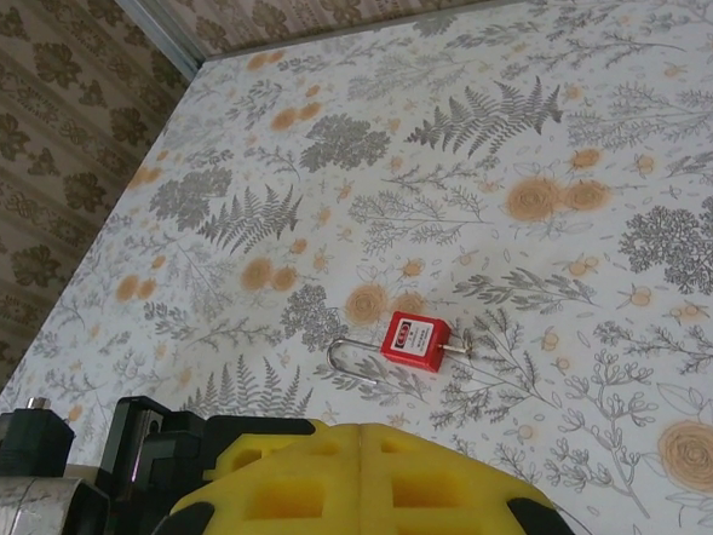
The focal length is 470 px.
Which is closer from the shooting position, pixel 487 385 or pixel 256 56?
pixel 487 385

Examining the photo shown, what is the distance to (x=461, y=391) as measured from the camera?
1.175 ft

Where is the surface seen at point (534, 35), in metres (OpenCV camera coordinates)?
(0.191, -0.248, 0.502)

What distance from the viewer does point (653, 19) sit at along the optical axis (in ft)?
1.45

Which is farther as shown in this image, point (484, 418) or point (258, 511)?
point (484, 418)

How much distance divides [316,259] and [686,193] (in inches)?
12.75

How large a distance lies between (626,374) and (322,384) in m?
0.23

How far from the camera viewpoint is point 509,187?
0.43 meters

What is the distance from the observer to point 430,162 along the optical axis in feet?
1.58

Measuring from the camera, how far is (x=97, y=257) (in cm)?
68.9

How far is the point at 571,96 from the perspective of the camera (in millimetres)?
442

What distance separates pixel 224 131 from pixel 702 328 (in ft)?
2.04

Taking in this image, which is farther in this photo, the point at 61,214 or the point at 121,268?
the point at 61,214

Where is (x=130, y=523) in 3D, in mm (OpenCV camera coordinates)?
(-73, 82, 150)

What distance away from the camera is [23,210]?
70.3 centimetres

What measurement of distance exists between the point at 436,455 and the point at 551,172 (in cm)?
39.0

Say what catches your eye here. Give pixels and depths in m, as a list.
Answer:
- red padlock [417, 339]: 0.372 m

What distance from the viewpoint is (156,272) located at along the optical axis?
0.60 m
